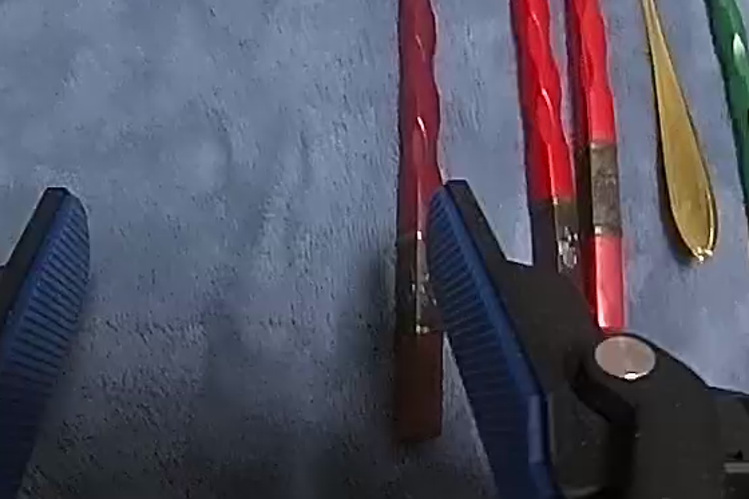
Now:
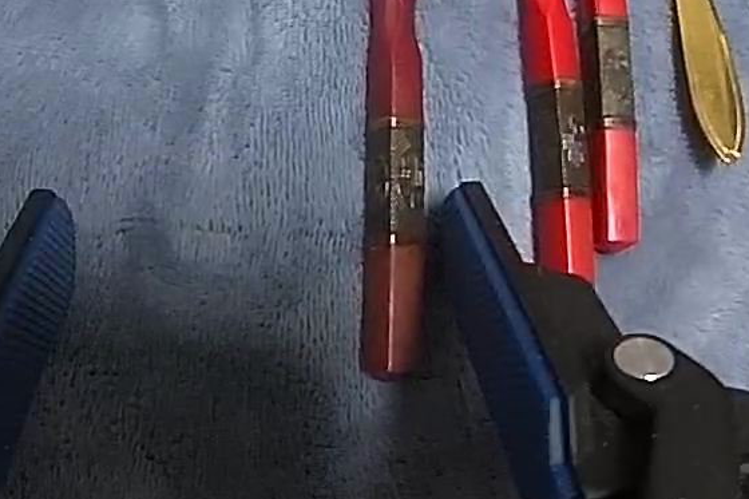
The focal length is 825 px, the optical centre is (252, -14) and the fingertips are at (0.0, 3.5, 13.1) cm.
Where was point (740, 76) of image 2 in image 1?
[715, 186]
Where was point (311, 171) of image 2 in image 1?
[353, 278]
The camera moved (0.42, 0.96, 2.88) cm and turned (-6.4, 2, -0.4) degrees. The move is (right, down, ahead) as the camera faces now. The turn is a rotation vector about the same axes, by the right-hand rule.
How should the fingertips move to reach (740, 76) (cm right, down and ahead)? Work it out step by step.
In image 1: (715, 186)
Lens distortion: too large to triangulate
Estimated depth ≈ 13.8 cm
Right of the camera ≈ 9.4 cm
Down from the camera ≈ 1.7 cm
Offset = (right, down, depth) - fingertips = (9.4, 1.7, 13.8) - (0.0, 3.5, 13.1) = (9.4, -1.8, 0.7) cm
Between the fingers? no
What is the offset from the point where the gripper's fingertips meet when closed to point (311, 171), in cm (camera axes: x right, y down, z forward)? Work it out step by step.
In image 1: (353, 278)
Lens distortion: too large to triangulate
Estimated depth ≈ 12.7 cm
Right of the camera = (x - centre x) * depth / focal length = (311 - 252) * 12.7 / 825 = 0.9 cm
Down from the camera = (y - centre y) * depth / focal length = (171 - (-14)) * 12.7 / 825 = 2.8 cm
Offset = (right, down, depth) - fingertips = (0.9, 2.8, 12.7) - (0.0, 3.5, 13.1) = (0.9, -0.7, -0.4) cm
Between the fingers? yes
